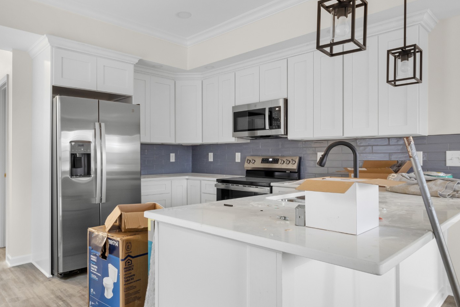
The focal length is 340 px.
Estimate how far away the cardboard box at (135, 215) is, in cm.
208.8
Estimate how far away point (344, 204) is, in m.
1.107
